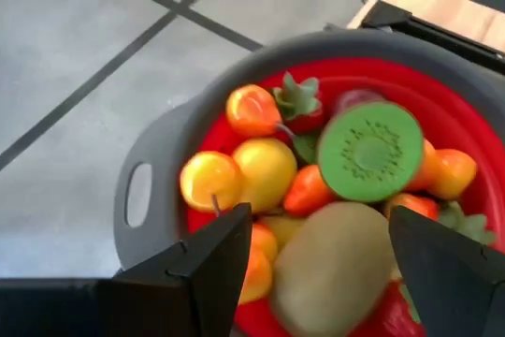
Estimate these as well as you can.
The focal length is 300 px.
The picture puts the whole kiwi located at <332, 257> at a depth of 0.129 m.
The true width of the half kiwi located at <369, 153> is 0.051 m.
